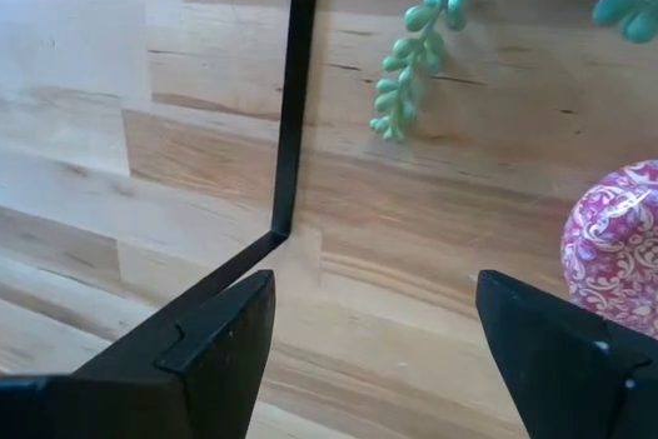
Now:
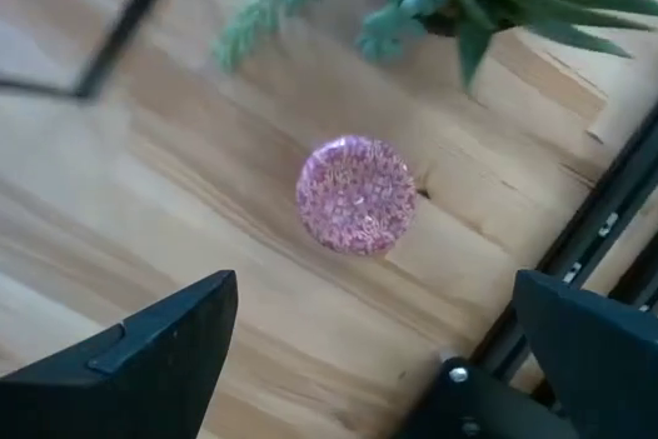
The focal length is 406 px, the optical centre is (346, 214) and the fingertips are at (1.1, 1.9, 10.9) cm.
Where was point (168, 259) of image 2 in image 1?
[422, 374]
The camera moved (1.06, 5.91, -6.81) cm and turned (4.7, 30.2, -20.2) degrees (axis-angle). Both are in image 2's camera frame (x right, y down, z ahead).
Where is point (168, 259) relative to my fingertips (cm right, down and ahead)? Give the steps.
In image 1: (422, 374)
Lens distortion: small
Corrected for the turn = (422, 374) rotated by (-4.7, -30.2, 20.2) degrees = (128, 407)
Shift in y = 407 - 259 = 148 px
Pixels from centre = 407 - 214 = 193 px
Depth = (focal length · move down - pixels from centre · move ahead) / shift = (406 · 5.91 - 193 · (-6.81)) / 148 = (2399.46 - (-1314.33)) / 148 = 3713.79 / 148 = 25.1 cm
Right of the camera = (x - centre x) · depth / focal length = (168 - 346) · 25.1 / 406 = -11.0 cm
Down from the camera = (y - centre y) · depth / focal length = (259 - 214) · 25.1 / 406 = 2.8 cm
Offset = (right, down, depth) - fingertips = (-11.0, 2.8, 25.1) - (1.1, 1.9, 10.9) = (-12.1, 0.9, 14.2) cm
Would closing now pinch that exact spot? no
